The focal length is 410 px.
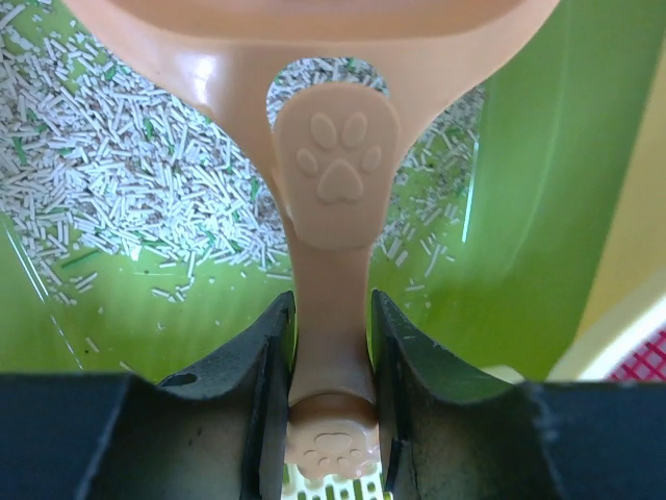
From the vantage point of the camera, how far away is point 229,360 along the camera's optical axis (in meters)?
0.087

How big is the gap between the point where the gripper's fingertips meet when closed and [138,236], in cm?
11.0

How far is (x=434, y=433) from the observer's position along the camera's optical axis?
0.062 m

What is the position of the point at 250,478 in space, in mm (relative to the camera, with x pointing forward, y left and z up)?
(73, 16, -41)

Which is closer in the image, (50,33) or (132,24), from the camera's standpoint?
(132,24)

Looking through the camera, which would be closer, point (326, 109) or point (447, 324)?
point (326, 109)

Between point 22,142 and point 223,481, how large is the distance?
0.177m

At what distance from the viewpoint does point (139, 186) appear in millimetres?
182

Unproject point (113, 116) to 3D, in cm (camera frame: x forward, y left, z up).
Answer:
(17.0, 9.5, 5.7)

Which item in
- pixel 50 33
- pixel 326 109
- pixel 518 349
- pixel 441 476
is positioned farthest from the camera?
pixel 518 349

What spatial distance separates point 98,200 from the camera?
184 millimetres

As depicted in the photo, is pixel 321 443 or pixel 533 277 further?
pixel 533 277

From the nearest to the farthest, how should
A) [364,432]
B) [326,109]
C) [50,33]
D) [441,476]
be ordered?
[441,476], [326,109], [364,432], [50,33]

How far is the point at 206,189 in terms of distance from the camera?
7.49 inches

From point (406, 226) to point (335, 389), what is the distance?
0.420 feet

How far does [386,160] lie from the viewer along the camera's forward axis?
91 millimetres

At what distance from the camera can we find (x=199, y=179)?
0.616 ft

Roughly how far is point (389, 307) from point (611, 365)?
0.085 m

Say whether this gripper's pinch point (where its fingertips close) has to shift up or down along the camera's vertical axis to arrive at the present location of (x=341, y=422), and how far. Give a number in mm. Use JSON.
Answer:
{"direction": "down", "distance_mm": 29}

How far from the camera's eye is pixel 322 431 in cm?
11.7

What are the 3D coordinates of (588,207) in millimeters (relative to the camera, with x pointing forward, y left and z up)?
(167, -103, 18)

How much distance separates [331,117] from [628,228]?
12.8 centimetres

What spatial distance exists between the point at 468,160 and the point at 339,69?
8.5 centimetres

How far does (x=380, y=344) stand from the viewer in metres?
0.124

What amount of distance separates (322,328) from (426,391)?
50mm

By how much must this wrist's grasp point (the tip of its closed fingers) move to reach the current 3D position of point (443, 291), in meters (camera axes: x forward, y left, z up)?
(0.104, -0.067, -0.005)

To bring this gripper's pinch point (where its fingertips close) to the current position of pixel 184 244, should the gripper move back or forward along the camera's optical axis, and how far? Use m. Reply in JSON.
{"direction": "forward", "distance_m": 0.055}
